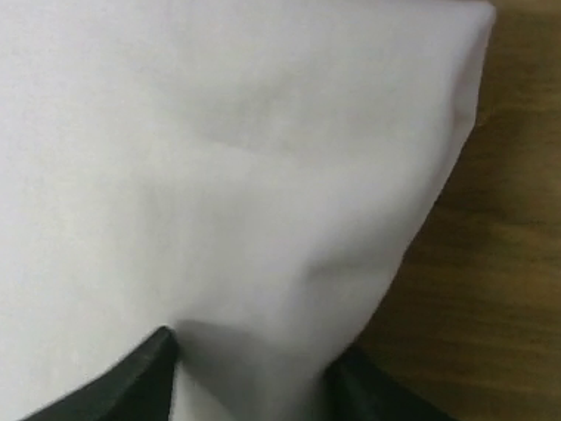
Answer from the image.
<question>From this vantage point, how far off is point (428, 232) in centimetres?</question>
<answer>13.5 centimeters</answer>
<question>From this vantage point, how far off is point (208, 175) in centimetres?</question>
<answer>13.4 centimeters</answer>
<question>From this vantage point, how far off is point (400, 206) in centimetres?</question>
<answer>11.6 centimeters</answer>
